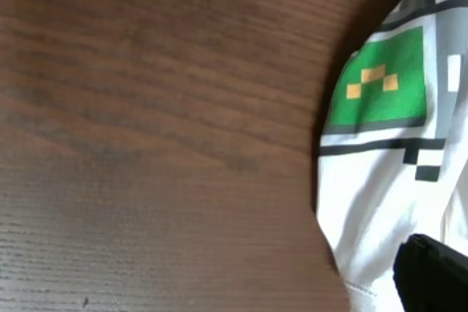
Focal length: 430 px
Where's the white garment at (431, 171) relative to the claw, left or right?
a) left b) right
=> b)
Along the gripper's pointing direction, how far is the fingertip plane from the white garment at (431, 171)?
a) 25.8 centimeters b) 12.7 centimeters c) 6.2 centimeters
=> b)
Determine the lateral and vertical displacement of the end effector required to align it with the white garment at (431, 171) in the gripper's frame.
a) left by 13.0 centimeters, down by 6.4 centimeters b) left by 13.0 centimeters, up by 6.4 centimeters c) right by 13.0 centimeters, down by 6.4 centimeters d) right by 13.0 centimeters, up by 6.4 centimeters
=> c)
